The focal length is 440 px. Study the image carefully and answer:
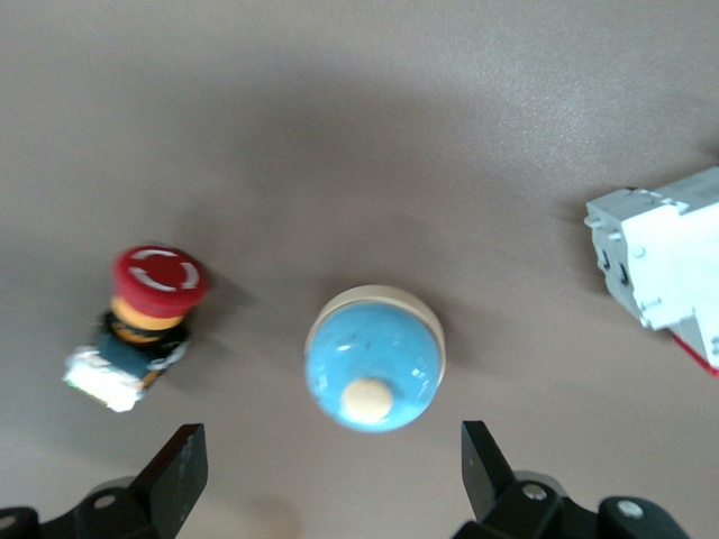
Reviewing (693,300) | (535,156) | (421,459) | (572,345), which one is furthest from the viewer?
(421,459)

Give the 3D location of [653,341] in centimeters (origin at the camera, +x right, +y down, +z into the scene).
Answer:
(12.9, 3.1, 19.0)

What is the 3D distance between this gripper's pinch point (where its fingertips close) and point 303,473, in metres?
0.10

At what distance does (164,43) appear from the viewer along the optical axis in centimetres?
17.5

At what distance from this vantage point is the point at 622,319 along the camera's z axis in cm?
18.9

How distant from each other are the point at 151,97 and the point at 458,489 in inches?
9.59

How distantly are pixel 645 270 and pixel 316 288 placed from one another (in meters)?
0.13

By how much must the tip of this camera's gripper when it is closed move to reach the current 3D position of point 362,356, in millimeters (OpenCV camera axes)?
(11, -26, 10)

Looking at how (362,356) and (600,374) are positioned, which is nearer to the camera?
(362,356)

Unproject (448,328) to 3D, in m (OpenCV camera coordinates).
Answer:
(0.040, 0.027, 0.202)

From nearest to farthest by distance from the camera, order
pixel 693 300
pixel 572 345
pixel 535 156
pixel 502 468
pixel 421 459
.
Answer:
pixel 502 468 → pixel 693 300 → pixel 535 156 → pixel 572 345 → pixel 421 459

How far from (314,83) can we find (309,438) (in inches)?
6.98

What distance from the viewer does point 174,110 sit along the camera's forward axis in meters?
0.18

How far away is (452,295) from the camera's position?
19.6 cm

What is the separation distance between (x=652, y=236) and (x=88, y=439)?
306 mm

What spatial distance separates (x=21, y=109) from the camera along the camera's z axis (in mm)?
192

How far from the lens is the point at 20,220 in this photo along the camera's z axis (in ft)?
0.70

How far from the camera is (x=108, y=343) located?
0.20 meters

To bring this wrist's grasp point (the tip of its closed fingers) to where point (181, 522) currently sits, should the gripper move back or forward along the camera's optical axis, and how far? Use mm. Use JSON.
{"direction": "back", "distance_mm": 35}

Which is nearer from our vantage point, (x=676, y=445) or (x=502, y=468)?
(x=502, y=468)

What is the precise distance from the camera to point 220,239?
20.2 cm

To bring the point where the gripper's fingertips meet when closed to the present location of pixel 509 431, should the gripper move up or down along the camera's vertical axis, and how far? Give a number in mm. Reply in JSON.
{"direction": "down", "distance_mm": 20}

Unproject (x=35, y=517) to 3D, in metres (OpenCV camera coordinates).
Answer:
(-0.076, 0.057, 0.100)

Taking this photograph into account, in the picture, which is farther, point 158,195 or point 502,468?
point 158,195

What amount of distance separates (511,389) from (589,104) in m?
0.13

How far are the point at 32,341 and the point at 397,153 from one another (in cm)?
22.4

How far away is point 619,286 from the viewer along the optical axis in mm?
166
